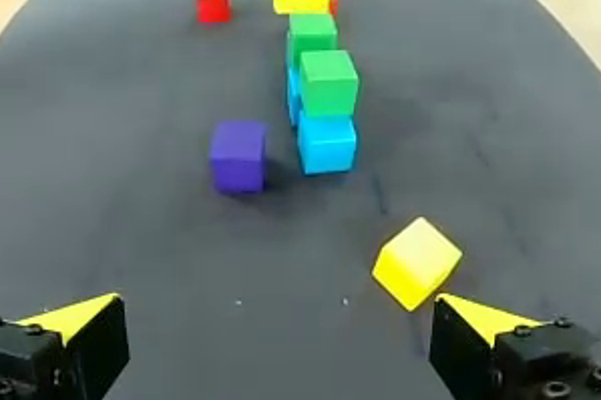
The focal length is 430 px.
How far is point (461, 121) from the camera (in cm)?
30.7
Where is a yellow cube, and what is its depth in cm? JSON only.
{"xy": [413, 266], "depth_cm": 19.0}
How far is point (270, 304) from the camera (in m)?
0.21
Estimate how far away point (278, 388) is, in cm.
17.7
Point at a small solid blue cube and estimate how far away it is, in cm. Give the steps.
Location: (328, 137)
Opposite edges: (298, 143), (356, 143)
Span in the image = 356 - 298 = 58 px
Real span: about 3.5 cm
Depth = focal length * real span / span in the image = 430 * 3.5 / 58 = 25.9 cm
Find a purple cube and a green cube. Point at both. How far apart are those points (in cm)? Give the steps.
Purple cube: at (238, 147), depth: about 24.0 cm
Green cube: at (328, 75), depth: about 24.2 cm
Offset in the image plane: about 6.6 cm
Depth offset = 24.2 - 24.0 = 0.2 cm
Distance = sqrt(offset in the image plane^2 + depth offset^2) = sqrt(6.6^2 + 0.2^2) = 6.6 cm
